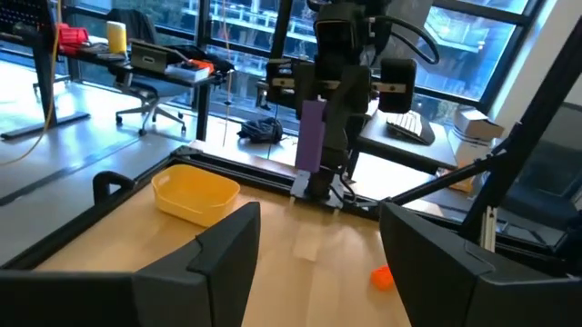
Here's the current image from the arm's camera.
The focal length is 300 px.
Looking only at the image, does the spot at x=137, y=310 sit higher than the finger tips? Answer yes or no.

no

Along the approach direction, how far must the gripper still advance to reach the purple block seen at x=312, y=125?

29.4 centimeters

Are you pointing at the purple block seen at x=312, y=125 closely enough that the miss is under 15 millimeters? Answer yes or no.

no

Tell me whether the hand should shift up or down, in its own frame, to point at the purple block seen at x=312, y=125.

down

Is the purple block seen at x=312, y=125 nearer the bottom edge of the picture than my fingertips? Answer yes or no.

no

